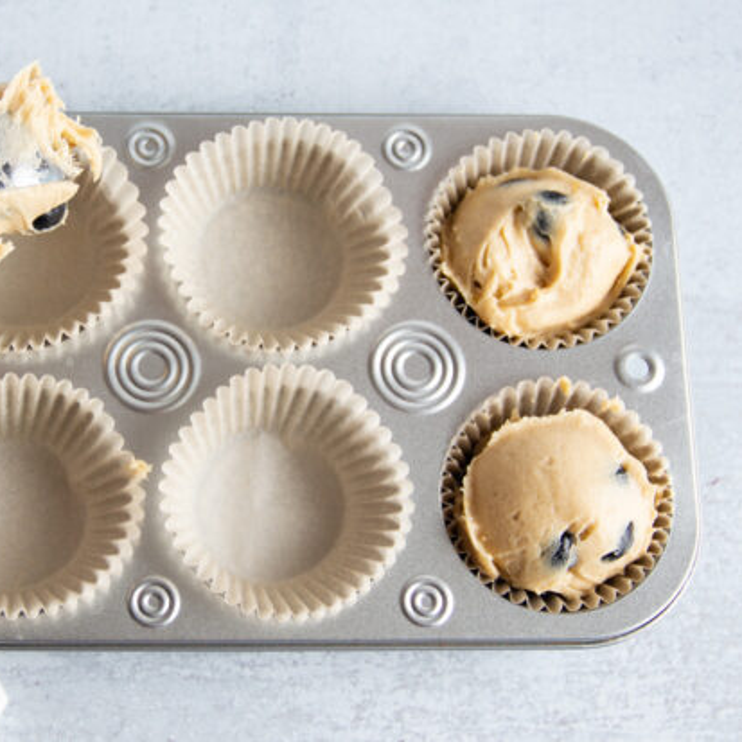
- Estimate the distance from the camera to the paper baking cup at <13, 496>. (in inches) Round it. Digits only.
= 19
- Tell me how far into the scene the batter in liner at <556, 503> sits, measured from the camera. (in inches) Round it. Digits only.
= 18
- For a 6 inches opening, is the batter in liner at <556, 503> narrow enough?
= yes
- Depth of the six-cup muffin pan at <234, 401> from the viewer? (in inches) Round it. Digits only.
= 18
